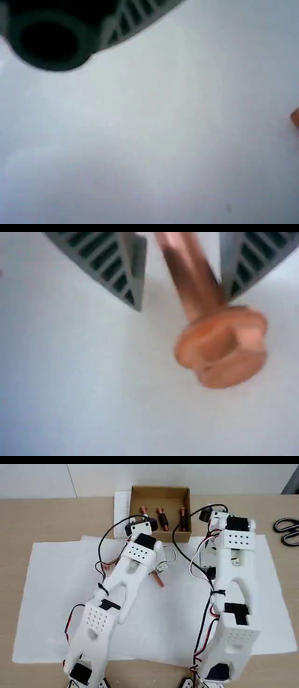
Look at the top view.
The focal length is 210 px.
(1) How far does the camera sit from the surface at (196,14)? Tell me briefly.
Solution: 0.156 m or so.
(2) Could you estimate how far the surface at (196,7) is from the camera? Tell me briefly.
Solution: Depth: 0.154 m.
